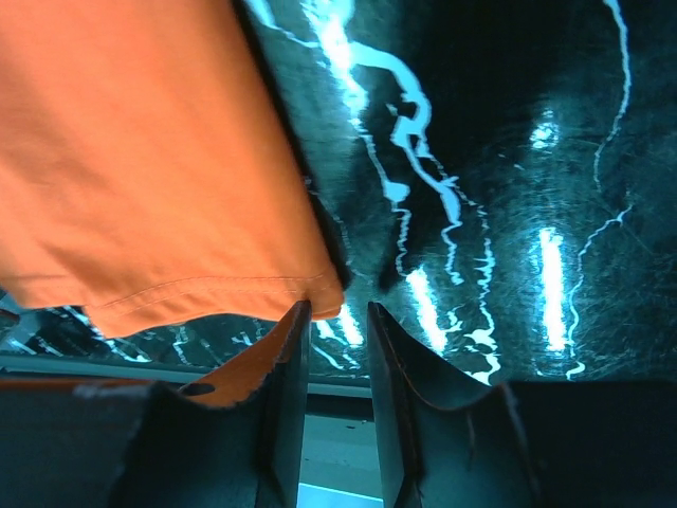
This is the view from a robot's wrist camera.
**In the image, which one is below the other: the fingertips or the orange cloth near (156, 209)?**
the fingertips

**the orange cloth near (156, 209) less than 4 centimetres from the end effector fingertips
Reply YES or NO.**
NO

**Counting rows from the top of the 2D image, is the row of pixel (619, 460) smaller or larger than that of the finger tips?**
larger

